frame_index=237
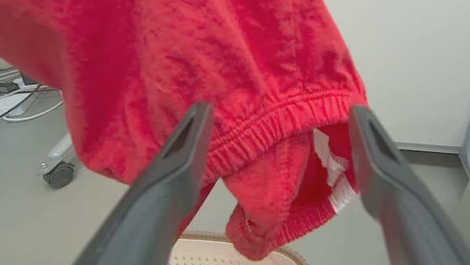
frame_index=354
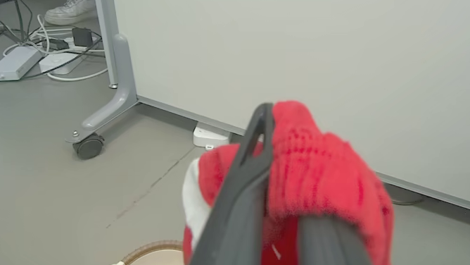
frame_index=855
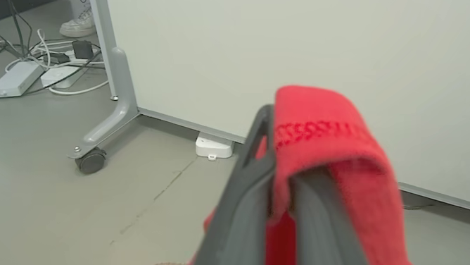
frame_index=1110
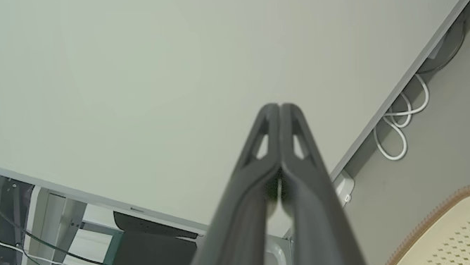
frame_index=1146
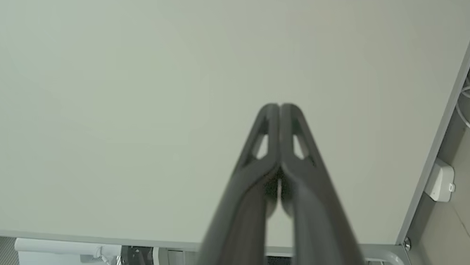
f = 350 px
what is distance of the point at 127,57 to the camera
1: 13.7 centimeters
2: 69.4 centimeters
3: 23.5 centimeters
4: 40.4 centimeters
2: 69.4 centimeters
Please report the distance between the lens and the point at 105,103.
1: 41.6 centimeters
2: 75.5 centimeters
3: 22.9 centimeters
2: 75.5 centimeters
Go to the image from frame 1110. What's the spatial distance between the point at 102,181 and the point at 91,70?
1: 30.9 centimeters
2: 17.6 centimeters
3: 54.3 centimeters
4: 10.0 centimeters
1: 30.9 centimeters
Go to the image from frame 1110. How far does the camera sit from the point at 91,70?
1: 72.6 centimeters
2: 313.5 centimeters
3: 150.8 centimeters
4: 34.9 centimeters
1: 72.6 centimeters
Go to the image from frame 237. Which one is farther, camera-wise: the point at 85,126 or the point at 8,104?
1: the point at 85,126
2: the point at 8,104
2: the point at 8,104
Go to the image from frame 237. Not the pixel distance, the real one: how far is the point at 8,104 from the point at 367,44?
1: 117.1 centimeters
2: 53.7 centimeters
1: 117.1 centimeters
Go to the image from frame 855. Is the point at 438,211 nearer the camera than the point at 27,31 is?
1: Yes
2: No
1: Yes
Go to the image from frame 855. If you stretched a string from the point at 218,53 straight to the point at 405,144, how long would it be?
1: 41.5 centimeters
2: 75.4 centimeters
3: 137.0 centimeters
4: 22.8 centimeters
1: 41.5 centimeters
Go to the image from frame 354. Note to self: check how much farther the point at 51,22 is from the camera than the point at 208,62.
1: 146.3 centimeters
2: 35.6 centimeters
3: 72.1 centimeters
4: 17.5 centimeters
3: 72.1 centimeters
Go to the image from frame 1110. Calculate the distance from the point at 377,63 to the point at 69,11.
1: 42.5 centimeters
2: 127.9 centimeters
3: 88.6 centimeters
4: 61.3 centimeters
4: 61.3 centimeters
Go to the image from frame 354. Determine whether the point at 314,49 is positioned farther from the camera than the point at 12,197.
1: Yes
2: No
2: No
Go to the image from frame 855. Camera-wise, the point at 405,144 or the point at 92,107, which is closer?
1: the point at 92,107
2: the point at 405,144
2: the point at 405,144
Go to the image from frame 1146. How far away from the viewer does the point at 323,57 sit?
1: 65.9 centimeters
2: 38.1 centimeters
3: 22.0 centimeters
1: 65.9 centimeters
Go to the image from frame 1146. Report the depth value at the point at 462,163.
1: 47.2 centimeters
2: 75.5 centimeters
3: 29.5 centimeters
2: 75.5 centimeters
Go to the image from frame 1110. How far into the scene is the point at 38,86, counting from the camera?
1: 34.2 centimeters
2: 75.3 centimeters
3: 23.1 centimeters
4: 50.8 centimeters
2: 75.3 centimeters
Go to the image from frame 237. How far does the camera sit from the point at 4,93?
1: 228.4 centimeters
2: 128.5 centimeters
2: 128.5 centimeters
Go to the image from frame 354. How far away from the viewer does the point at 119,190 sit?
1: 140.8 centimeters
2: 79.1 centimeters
2: 79.1 centimeters
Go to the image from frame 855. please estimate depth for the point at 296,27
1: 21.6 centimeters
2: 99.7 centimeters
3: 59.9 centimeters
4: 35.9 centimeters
3: 59.9 centimeters
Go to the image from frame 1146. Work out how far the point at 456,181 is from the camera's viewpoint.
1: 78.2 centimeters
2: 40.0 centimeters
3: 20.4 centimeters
1: 78.2 centimeters
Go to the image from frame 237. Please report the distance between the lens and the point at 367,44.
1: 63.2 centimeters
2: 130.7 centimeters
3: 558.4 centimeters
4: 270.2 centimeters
1: 63.2 centimeters
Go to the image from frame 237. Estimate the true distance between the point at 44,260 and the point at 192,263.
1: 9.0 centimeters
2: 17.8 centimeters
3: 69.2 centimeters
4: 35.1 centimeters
4: 35.1 centimeters
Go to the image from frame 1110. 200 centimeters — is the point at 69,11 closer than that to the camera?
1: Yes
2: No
1: Yes
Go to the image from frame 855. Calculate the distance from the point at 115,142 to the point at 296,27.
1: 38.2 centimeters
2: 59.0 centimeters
2: 59.0 centimeters
